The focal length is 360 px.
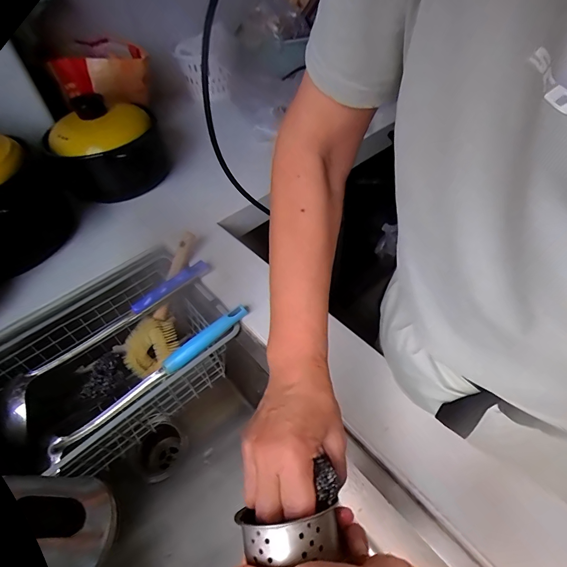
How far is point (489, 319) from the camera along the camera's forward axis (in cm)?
20.6

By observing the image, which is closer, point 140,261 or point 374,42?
point 374,42

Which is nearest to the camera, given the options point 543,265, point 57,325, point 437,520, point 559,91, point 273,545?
point 559,91

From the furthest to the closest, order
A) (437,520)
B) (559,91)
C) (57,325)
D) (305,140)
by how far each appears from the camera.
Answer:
1. (57,325)
2. (437,520)
3. (305,140)
4. (559,91)

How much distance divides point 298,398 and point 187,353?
25.4 cm

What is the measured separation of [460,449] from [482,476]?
0.089 ft

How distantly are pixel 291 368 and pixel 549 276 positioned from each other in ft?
0.610

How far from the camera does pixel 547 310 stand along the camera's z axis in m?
0.164

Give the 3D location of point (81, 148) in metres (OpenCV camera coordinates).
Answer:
(-0.395, -0.263, 0.702)

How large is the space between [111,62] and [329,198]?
71.4 centimetres

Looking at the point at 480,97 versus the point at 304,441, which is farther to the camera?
the point at 304,441

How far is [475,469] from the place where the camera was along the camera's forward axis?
13.25 inches

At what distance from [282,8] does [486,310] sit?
1177 millimetres

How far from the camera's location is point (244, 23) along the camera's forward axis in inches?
36.16

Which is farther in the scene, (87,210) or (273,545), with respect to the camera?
(87,210)

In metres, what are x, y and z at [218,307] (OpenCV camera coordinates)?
(-0.096, 0.035, 0.532)

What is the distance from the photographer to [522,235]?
16.1 cm

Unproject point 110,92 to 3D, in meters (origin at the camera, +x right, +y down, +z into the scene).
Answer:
(-0.340, -0.376, 0.707)

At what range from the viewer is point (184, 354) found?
48.3 centimetres

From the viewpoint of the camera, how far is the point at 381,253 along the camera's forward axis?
4.073ft

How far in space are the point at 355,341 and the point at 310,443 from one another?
0.656 ft

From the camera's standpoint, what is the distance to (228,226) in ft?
2.187

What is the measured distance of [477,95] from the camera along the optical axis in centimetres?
16.6
